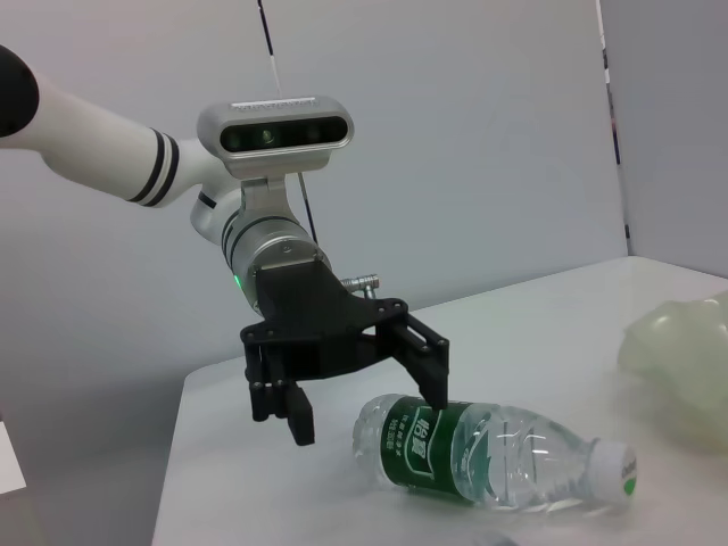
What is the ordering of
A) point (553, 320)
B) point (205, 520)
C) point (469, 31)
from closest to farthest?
point (205, 520) → point (553, 320) → point (469, 31)

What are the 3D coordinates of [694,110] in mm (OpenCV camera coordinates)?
(340, -173, 733)

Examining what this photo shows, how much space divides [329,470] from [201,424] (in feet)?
0.625

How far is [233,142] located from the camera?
39.6 centimetres

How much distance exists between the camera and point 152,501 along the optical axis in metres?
0.892

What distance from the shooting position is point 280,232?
43.7 centimetres

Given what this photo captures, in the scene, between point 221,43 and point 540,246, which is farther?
point 540,246

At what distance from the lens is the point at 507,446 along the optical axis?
1.329 ft

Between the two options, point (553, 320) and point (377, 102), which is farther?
point (377, 102)

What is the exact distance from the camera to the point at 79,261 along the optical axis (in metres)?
0.823

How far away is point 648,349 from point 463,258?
41.2 cm

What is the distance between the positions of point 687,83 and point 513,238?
0.272 metres

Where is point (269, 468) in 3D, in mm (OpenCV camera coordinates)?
(-80, 151, 539)

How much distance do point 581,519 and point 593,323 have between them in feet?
1.097

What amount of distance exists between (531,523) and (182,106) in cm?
61.8

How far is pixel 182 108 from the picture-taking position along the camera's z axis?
0.811 metres

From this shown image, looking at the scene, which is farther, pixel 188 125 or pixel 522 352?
pixel 188 125

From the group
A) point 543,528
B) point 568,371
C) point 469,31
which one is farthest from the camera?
point 469,31

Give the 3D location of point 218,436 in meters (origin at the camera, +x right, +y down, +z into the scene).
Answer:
(-0.137, 0.145, 0.619)

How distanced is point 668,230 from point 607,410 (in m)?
0.390

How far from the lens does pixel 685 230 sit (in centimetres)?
80.0

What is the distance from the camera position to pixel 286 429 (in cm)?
60.3

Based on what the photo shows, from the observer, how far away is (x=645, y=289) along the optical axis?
2.529 feet
